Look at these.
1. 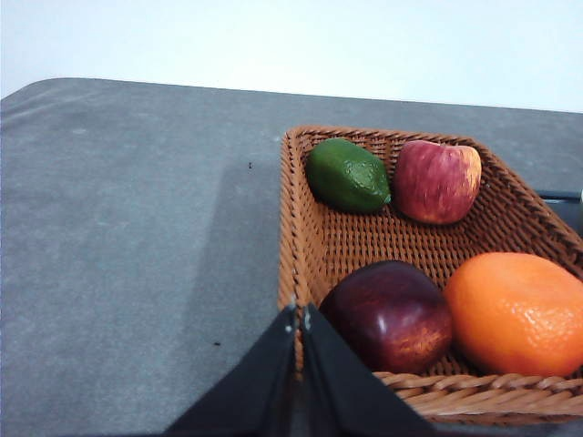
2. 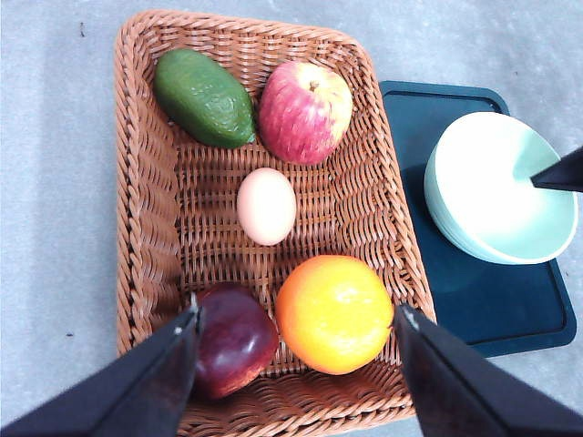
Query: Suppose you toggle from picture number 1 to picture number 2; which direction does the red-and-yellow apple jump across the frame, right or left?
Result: Left.
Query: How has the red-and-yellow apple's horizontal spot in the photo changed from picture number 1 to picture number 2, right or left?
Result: Left.
